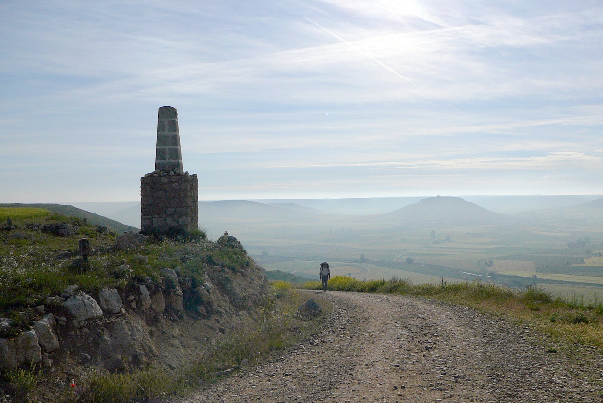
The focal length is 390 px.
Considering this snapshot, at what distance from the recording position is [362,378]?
7.63 m

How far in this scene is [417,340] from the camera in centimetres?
1007

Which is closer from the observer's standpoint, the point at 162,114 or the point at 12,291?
the point at 12,291

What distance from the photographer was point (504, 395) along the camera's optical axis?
6.69 metres

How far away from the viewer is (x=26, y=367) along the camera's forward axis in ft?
21.7

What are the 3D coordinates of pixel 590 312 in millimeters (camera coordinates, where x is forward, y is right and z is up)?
(12500, 9350, -3586)

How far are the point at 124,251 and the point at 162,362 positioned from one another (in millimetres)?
4557

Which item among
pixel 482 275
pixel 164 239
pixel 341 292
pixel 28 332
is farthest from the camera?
pixel 482 275

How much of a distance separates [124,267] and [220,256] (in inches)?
167

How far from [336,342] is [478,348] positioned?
11.3 ft

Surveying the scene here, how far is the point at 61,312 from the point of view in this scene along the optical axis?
24.9 feet

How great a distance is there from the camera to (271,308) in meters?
13.4

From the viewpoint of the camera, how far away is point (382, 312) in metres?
13.5

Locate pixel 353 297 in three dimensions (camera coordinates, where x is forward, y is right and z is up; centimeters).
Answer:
(1711, 232, -425)

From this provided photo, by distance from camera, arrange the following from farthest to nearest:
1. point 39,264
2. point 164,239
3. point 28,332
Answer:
point 164,239
point 39,264
point 28,332

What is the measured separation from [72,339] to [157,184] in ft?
25.9

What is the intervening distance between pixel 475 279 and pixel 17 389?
1823 centimetres

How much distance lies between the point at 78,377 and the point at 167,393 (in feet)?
5.43

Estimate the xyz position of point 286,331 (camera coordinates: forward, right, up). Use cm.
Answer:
(1084, -41, -366)

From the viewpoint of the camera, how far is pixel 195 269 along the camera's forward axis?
37.7 ft

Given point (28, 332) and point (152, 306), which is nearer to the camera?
point (28, 332)

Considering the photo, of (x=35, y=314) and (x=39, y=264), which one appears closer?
(x=35, y=314)

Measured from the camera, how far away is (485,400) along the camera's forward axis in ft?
21.4
